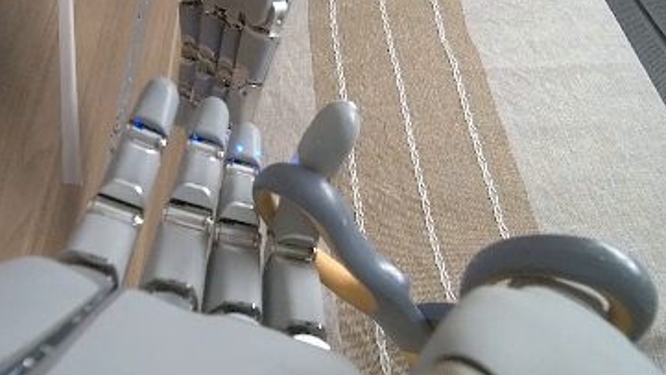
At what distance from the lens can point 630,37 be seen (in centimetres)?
175.2

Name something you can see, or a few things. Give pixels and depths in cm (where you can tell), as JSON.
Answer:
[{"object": "grey handles", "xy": [382, 281]}, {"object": "tape", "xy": [67, 21], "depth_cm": 35.9}]

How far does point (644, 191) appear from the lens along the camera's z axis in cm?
68.0

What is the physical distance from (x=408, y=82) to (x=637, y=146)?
1.269 ft

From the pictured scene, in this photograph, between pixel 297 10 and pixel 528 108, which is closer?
pixel 528 108

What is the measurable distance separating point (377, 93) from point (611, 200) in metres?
0.411

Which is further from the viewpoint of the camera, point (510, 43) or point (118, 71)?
point (510, 43)

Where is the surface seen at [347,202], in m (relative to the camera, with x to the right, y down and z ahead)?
(0.021, 0.024, 0.678)

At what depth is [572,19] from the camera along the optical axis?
34.67 inches

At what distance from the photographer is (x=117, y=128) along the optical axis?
43.4cm

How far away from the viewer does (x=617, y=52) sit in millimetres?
833

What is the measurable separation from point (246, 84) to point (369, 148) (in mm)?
484

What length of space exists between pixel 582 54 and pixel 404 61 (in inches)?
12.95

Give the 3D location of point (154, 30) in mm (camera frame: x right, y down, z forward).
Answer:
(-255, -203, 574)

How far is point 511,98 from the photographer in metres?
0.780

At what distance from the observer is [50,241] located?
30.4 centimetres

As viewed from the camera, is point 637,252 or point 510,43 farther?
point 510,43

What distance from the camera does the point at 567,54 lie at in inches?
32.83
